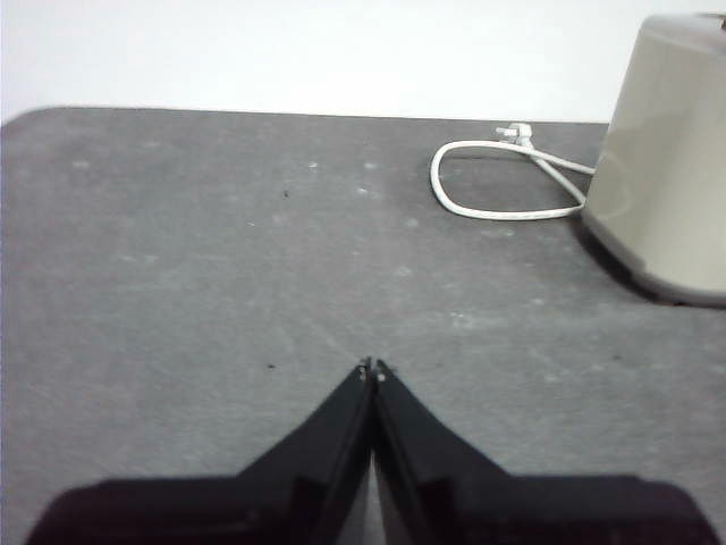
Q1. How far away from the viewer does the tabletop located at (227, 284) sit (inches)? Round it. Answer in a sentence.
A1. The tabletop located at (227, 284) is at a depth of 15 in.

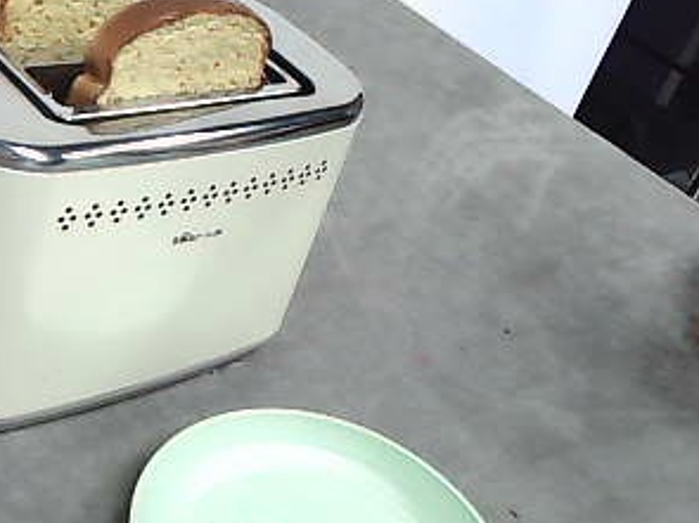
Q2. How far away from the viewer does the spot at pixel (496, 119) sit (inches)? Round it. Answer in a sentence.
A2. The spot at pixel (496, 119) is at a depth of 43 in.

